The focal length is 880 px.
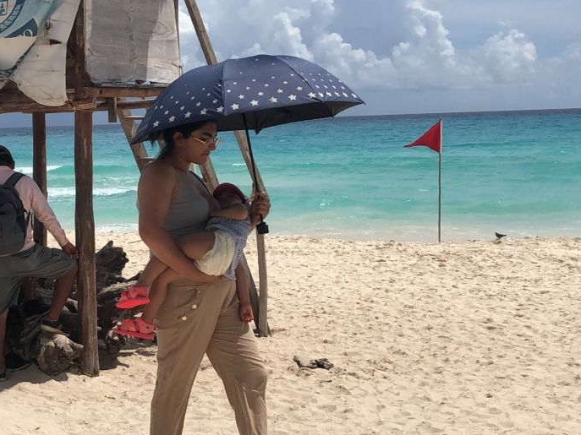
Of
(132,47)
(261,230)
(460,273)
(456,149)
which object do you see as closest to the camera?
(261,230)

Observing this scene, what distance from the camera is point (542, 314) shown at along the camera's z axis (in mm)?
9675

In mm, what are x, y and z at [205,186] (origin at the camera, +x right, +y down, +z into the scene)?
(-363, -134, 3739)

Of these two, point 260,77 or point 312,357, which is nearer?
point 260,77

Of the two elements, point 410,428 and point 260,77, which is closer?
point 260,77

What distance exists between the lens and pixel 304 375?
723 centimetres

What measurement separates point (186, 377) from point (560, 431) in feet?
10.6

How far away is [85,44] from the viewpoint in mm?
6527

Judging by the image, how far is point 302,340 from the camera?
8.40 metres

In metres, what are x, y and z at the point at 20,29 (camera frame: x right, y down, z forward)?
(-2.04, -1.44, 6.40)

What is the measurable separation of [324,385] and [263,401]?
3.28m

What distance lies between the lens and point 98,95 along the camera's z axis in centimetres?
667

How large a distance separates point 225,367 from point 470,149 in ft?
170

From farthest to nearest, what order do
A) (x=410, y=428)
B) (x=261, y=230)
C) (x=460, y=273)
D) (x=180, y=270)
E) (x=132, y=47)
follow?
(x=460, y=273)
(x=132, y=47)
(x=410, y=428)
(x=261, y=230)
(x=180, y=270)

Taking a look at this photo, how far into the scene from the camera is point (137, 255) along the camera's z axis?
1432cm

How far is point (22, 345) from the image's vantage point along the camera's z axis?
670 cm

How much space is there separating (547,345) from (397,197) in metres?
21.3

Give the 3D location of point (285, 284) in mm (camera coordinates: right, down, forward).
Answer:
(-84, 856, 11455)

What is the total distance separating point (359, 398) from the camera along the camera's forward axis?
6654 mm

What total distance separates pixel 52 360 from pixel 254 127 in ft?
10.7

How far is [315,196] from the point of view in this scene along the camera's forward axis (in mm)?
30841

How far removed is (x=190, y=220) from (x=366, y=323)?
19.2ft

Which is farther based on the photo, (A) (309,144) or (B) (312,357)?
(A) (309,144)
